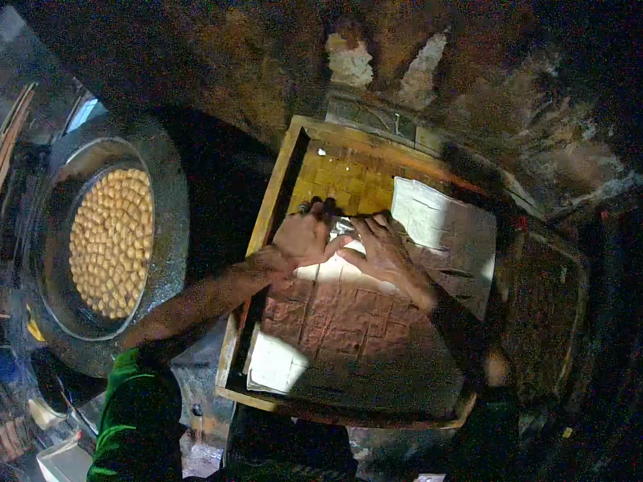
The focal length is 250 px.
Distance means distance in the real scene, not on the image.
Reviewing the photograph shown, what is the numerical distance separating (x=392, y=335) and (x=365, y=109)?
707 mm

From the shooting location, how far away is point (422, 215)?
1.668ft

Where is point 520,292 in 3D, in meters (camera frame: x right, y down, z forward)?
(0.558, 0.137, 0.508)

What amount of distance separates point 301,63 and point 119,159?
3.112 feet

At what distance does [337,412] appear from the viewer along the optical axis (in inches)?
17.61

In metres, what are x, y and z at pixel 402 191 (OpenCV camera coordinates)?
(0.176, -0.106, 0.505)

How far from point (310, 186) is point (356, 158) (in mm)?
122

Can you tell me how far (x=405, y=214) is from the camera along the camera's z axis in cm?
49.9

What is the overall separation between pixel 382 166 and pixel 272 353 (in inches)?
17.92

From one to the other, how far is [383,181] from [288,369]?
440 mm

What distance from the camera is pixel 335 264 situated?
472 mm

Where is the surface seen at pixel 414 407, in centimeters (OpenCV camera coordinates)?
(22.9, 38.8, 45.7)

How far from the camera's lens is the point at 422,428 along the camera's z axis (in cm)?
45.1

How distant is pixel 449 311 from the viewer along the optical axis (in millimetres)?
486

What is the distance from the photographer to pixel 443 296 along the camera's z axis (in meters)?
0.488

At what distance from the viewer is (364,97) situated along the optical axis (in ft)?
2.448

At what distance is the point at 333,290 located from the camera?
1.511 feet

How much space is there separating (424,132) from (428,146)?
2.05 inches
